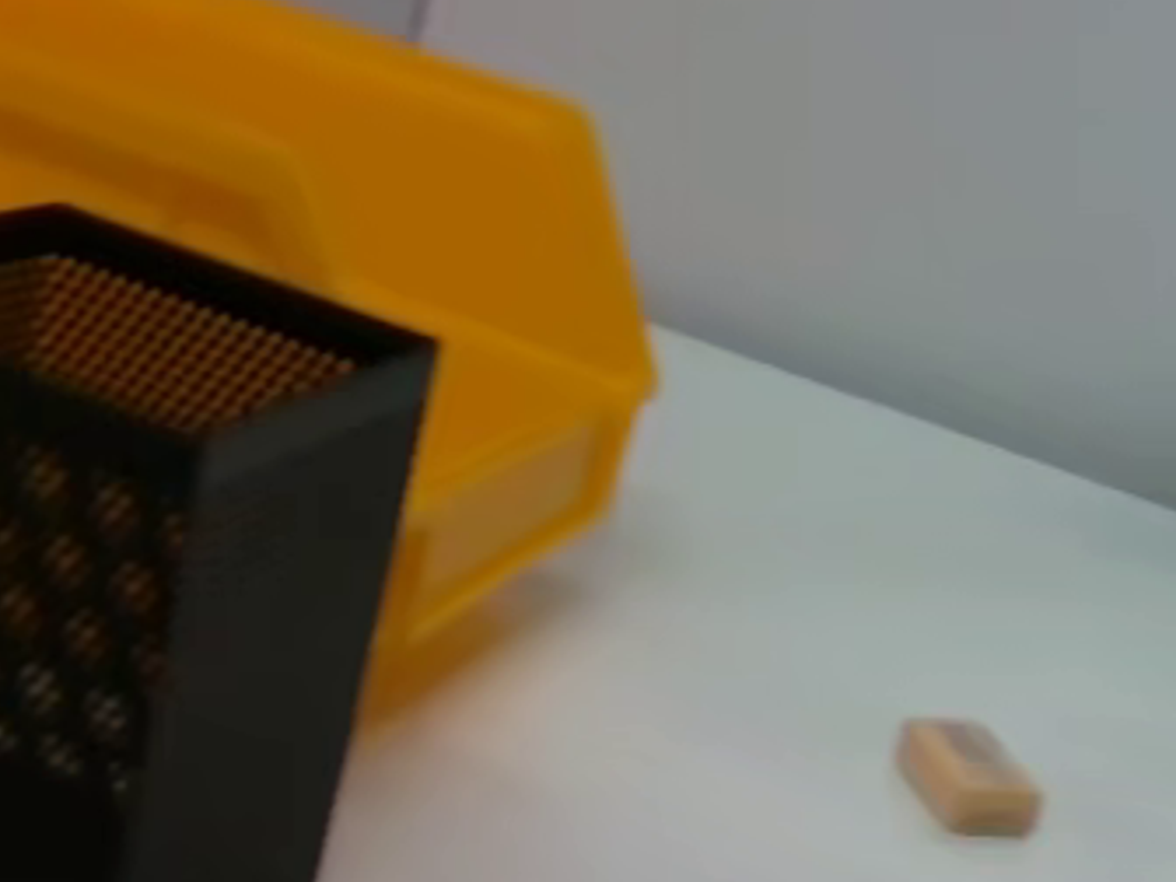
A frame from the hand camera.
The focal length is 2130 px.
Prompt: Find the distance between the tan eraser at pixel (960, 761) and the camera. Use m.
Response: 0.482 m.

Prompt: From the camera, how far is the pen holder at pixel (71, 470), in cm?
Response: 28.0 cm.

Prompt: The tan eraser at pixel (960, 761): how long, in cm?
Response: 3.4 cm.

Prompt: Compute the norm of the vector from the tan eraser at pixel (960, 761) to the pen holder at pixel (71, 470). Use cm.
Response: 25.0 cm.

